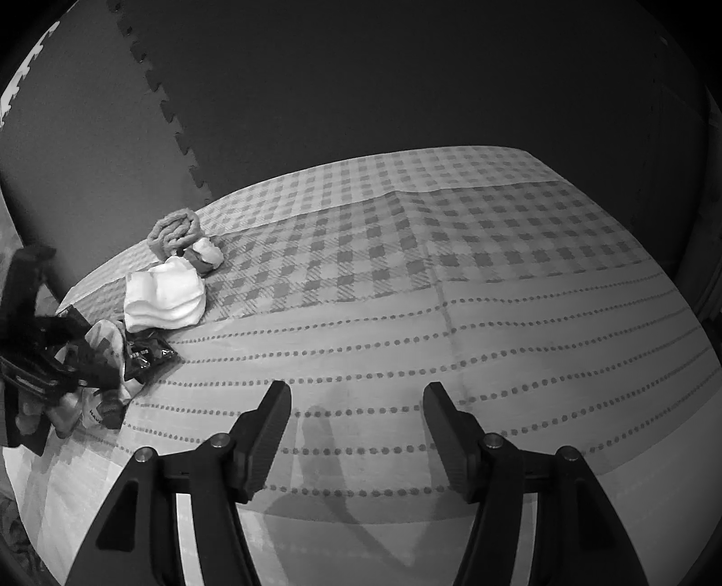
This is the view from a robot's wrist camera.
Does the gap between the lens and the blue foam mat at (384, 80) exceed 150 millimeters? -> yes
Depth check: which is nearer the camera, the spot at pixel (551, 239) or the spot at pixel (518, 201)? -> the spot at pixel (551, 239)
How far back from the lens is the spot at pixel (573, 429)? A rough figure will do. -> about 98 millimeters
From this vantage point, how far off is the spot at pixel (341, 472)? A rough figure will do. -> about 116 millimeters
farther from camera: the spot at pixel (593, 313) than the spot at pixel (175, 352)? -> no
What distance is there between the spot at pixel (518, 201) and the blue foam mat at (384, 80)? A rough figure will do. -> about 283 millimeters
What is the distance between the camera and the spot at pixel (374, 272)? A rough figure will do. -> about 207 millimeters
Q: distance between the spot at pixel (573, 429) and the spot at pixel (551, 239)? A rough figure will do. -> about 170 millimeters
